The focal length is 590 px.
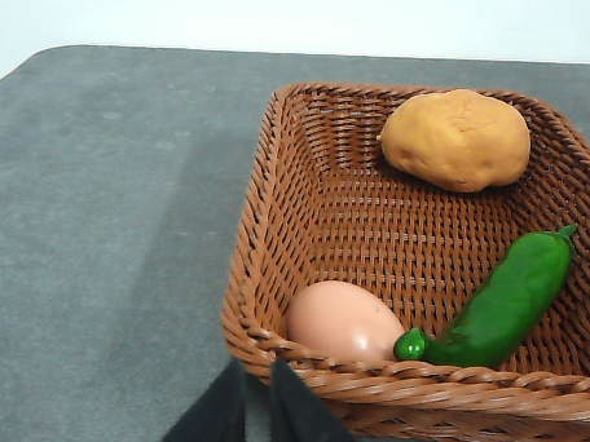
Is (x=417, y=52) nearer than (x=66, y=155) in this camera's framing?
No

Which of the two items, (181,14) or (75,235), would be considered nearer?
(75,235)

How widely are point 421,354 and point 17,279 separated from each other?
0.230 meters

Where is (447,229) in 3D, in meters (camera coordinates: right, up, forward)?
(0.095, -0.005, 0.375)

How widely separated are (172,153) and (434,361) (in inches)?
11.85

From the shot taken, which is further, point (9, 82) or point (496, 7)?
point (496, 7)

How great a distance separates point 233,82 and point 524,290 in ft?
1.405

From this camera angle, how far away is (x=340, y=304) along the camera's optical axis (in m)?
0.248

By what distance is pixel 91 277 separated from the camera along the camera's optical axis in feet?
1.077

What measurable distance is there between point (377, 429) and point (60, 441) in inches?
5.13

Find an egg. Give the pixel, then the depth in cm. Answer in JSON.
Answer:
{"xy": [344, 318], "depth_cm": 24.2}

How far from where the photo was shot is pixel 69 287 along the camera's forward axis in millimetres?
319

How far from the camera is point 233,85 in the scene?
61.6cm

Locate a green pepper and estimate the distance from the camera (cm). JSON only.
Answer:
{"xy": [501, 299], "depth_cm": 27.5}

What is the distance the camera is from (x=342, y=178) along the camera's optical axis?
42.7 centimetres

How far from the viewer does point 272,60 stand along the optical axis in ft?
2.288

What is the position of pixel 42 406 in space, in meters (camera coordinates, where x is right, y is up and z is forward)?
(-0.111, -0.081, 0.250)

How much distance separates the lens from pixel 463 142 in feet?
1.233

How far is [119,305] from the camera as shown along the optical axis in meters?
0.309
